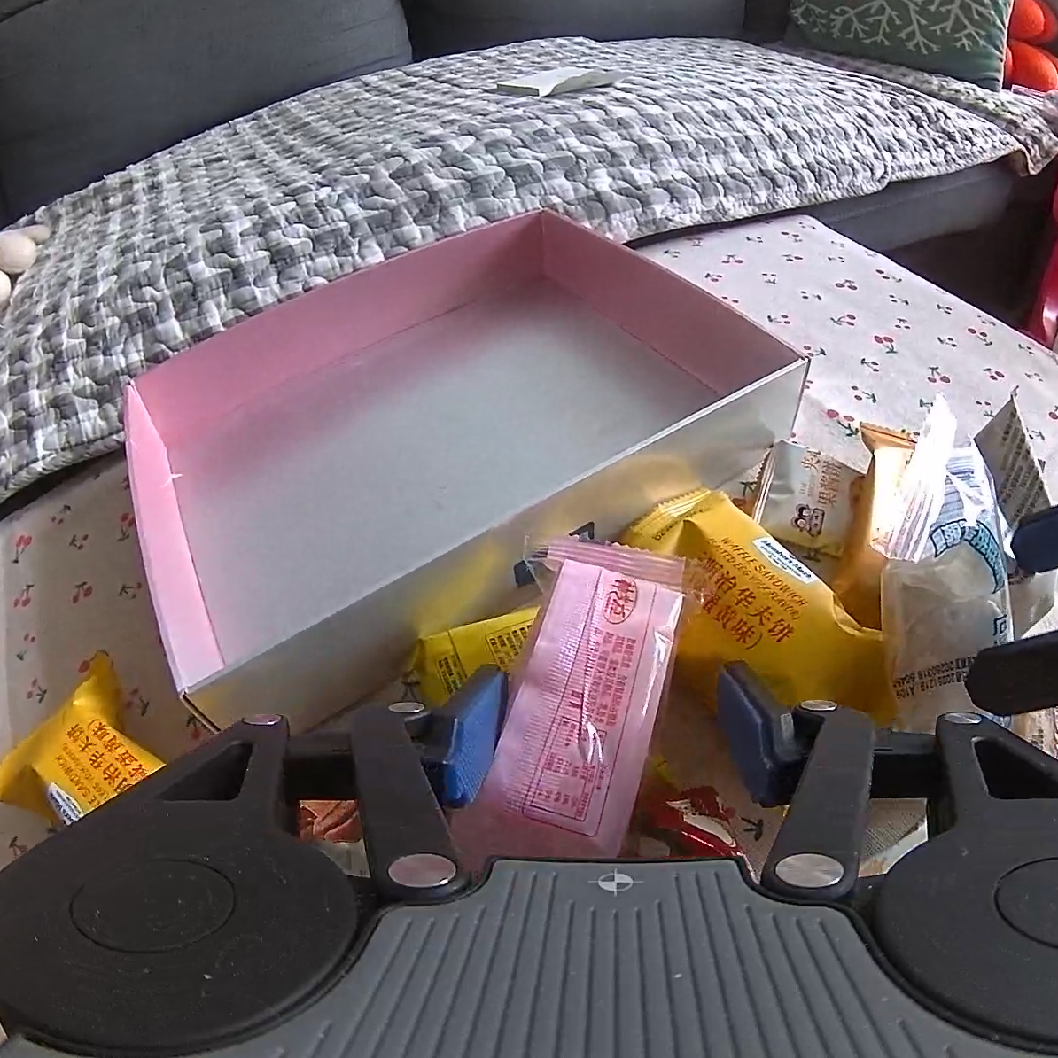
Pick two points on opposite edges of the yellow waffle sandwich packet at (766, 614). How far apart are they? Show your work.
True size: about 4.9 cm
Opposite edges: (696, 691), (809, 569)
Size in the image = sqrt((809 - 696)^2 + (691 - 569)^2) = 166 px
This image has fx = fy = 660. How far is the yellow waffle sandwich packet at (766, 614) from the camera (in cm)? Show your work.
Depth = focal length * true size / size in the image = 660 * 4.9 / 166 = 19.5 cm
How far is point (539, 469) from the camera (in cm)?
27.8
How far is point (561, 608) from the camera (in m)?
0.16
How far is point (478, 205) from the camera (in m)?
0.36
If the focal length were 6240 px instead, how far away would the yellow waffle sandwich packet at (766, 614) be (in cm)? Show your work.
Depth = focal length * true size / size in the image = 6240 * 4.9 / 166 = 184.2 cm
